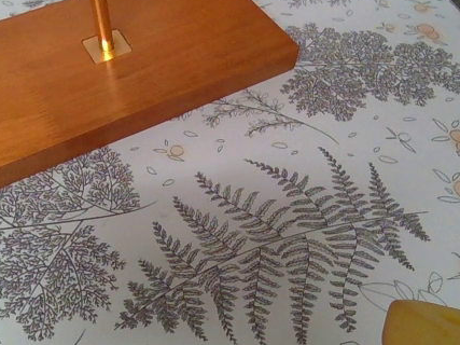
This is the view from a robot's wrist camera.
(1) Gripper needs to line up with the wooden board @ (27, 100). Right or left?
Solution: left
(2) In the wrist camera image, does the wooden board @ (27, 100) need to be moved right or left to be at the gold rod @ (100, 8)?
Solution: right
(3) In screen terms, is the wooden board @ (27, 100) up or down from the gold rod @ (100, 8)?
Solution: down
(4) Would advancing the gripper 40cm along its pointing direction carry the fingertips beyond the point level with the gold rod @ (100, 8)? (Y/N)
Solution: Y
